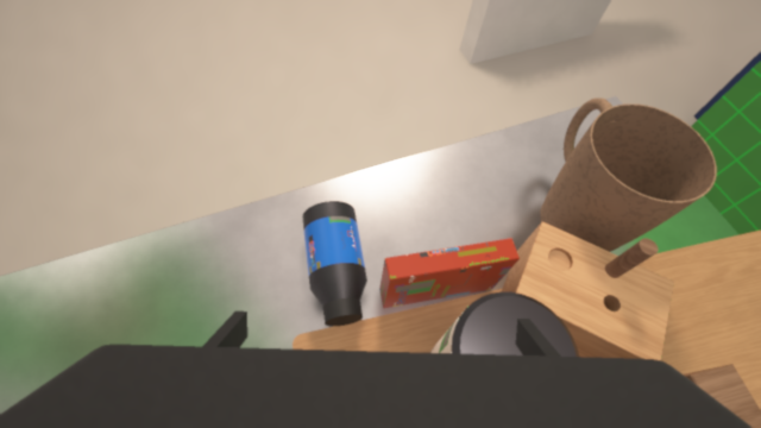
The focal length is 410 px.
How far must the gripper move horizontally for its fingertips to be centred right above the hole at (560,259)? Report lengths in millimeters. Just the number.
170

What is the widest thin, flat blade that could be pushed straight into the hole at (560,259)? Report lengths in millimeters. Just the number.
19

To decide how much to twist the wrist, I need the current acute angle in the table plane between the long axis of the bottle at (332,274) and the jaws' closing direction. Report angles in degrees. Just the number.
78

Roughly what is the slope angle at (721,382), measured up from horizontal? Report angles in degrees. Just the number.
0

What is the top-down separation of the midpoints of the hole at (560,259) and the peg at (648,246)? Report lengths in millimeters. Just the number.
40

